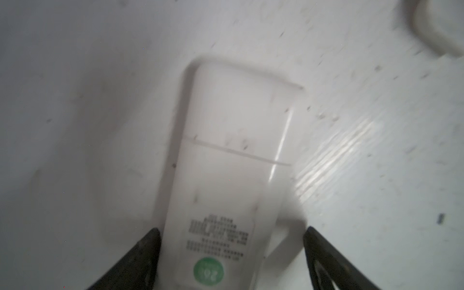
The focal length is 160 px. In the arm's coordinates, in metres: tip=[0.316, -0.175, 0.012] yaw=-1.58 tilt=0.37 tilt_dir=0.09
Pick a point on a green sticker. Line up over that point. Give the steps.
Green sticker: at (208, 270)
Going straight down, the gripper lands at: (229, 235)
Offset right in the picture ≈ -0.010 m
Offset up in the picture ≈ -0.008 m
Picture right, in the arm's axes = (cos(yaw), sin(yaw)) = (cos(-1.58), sin(-1.58)) = (-0.009, -1.000)
Picture up, in the arm's axes = (-sin(yaw), cos(yaw)) = (1.000, -0.009)
Move = offset right * picture right + offset up * picture up = -0.010 * (-0.009, -1.000) + (-0.008) * (1.000, -0.009) = (-0.008, 0.010) m
New position = tip + move = (0.316, -0.175) + (-0.008, 0.010) = (0.308, -0.165) m
Distance to move = sqrt((-0.008)^2 + 0.010^2) = 0.013 m
Lined up to begin with (within 0.02 m)? 0.013 < 0.02, so yes
